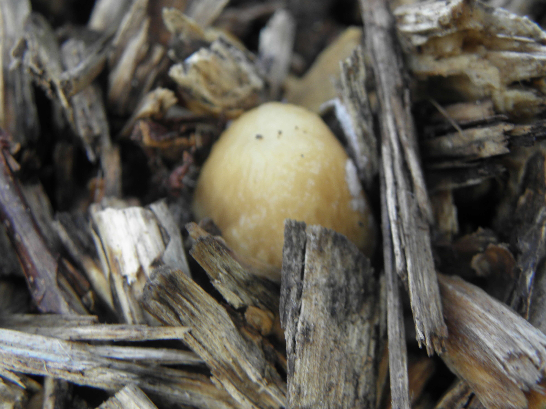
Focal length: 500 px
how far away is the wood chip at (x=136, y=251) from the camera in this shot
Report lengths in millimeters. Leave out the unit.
63
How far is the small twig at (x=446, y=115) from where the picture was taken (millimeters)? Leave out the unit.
69
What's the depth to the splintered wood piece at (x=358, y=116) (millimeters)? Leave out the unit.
73
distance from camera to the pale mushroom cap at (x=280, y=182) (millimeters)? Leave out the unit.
69
